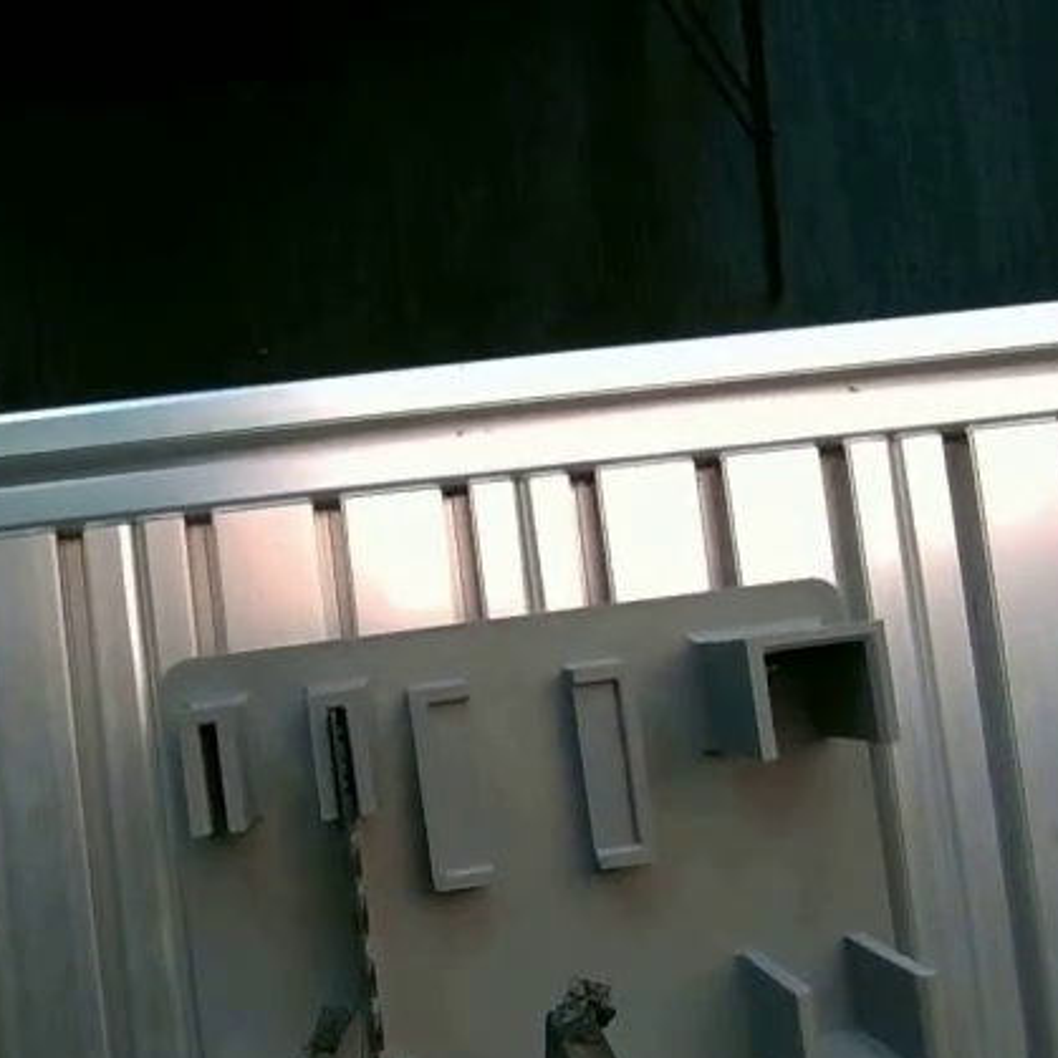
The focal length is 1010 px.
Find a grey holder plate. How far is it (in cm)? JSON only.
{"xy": [559, 826], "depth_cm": 29.6}
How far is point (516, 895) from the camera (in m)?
0.295
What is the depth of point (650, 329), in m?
1.142
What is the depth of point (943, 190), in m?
1.167
